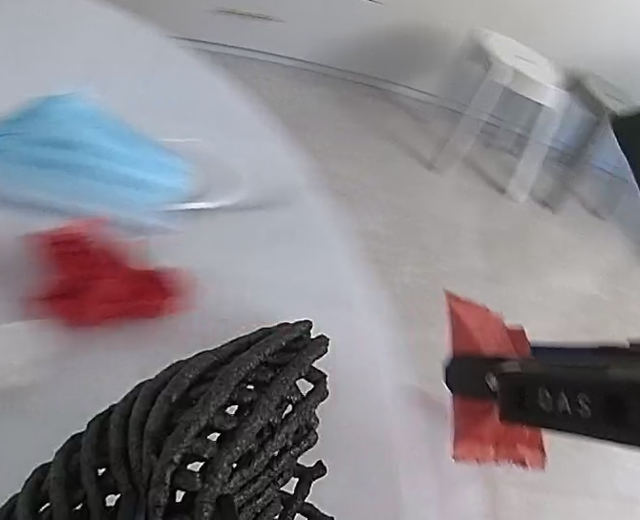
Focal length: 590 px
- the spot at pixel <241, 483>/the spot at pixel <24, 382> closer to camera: the spot at pixel <241, 483>
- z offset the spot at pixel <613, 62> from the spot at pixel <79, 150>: 1571 millimeters
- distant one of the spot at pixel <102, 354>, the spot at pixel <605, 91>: the spot at pixel <605, 91>
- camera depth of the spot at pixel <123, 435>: 113 millimeters
